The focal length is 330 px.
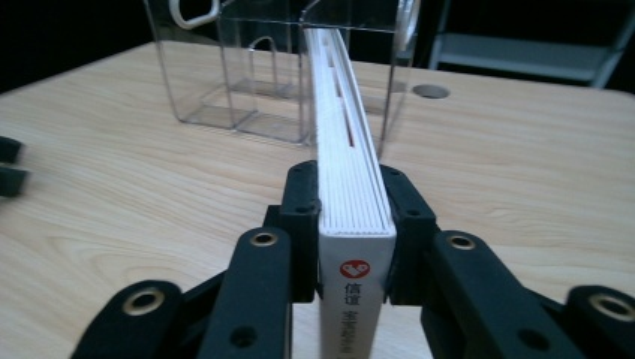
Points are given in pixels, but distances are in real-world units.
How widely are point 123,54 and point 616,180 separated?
725mm

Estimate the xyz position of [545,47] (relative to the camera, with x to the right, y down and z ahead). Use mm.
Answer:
(1078, -623, 1521)

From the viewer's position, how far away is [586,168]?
29.7cm

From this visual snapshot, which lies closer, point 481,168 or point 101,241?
point 101,241

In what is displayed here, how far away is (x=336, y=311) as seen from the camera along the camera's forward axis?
8.6 cm

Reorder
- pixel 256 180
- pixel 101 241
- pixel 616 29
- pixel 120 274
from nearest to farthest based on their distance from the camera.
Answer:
pixel 120 274 < pixel 101 241 < pixel 256 180 < pixel 616 29

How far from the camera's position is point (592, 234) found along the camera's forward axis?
0.768 feet

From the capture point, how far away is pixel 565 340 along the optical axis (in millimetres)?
47

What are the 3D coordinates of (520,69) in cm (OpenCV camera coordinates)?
(100.7, -54.4, 160.0)

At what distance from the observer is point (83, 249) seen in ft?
0.75

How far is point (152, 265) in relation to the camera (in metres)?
0.22

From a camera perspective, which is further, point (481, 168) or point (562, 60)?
point (562, 60)

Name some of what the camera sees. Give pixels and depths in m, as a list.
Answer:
- book (352, 225): 0.076 m

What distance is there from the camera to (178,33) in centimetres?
34.7

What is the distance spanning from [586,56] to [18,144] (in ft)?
6.53

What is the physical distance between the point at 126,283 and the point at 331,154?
0.590 feet

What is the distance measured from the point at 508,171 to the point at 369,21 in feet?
0.70

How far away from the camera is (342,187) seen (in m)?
0.09
